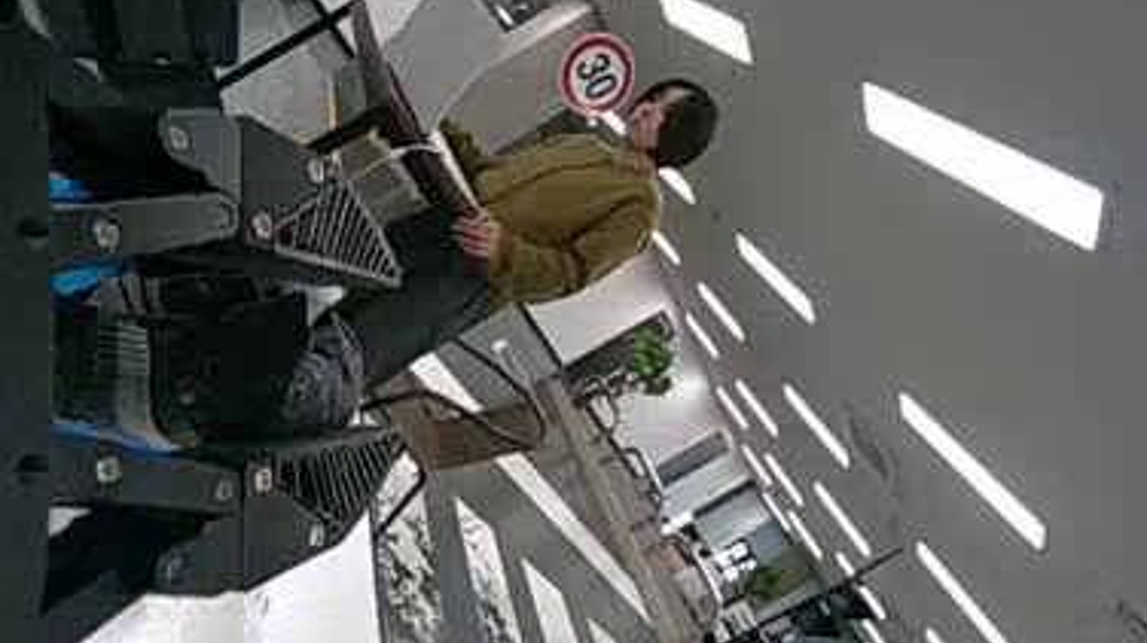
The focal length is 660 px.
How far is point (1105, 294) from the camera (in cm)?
243.6
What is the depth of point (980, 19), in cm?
232.6
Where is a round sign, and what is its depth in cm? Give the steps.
Pixel: (599, 56)
Edge pixels: (597, 35), (597, 114)
Size in the image = 114 − 35 = 79 px
Real size ≈ 42.2 cm
Distance from the camera = focal length × real size / size in the image = 660 × 42.2 / 79 = 352.6 cm
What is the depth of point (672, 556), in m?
7.931
